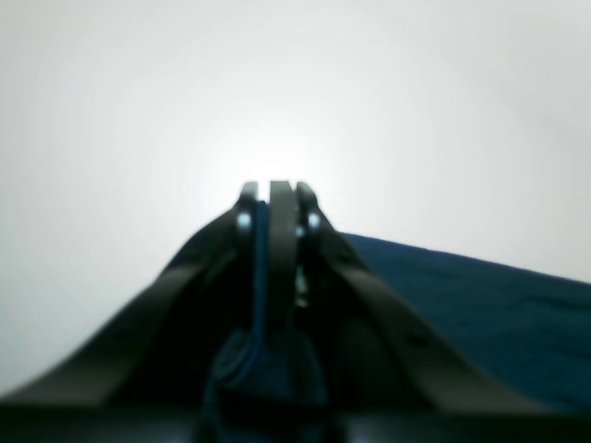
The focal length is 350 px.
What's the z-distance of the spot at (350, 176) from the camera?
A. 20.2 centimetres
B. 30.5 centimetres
A. 20.2 centimetres
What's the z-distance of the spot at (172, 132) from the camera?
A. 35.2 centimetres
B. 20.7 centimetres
B. 20.7 centimetres
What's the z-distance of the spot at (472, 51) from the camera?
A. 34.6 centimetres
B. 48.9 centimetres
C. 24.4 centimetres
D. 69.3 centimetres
C. 24.4 centimetres
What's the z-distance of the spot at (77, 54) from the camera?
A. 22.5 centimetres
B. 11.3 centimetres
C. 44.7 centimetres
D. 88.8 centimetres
A. 22.5 centimetres
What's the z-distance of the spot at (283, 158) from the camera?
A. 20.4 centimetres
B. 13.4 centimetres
A. 20.4 centimetres
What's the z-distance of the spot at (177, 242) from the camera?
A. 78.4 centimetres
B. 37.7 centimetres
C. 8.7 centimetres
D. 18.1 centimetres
D. 18.1 centimetres
